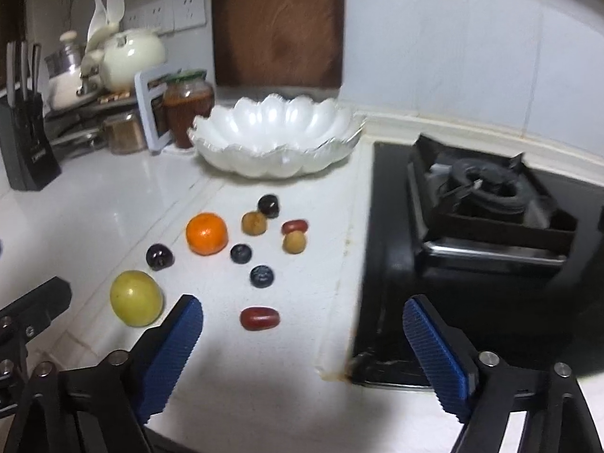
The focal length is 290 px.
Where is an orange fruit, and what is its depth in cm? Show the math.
Pixel: (205, 229)
Endpoints: (199, 213), (213, 254)
Size in the image = sqrt((213 - 199)^2 + (254 - 213)^2) = 43 px
Actual size: about 4.4 cm
Distance = focal length * actual size / size in the image = 290 * 4.4 / 43 = 29.7 cm
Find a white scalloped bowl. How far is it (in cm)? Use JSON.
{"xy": [274, 137], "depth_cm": 54.1}
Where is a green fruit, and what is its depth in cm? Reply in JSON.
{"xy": [134, 294], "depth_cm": 20.2}
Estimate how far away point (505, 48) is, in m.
0.40
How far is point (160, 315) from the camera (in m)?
0.23
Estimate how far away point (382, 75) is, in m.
0.51
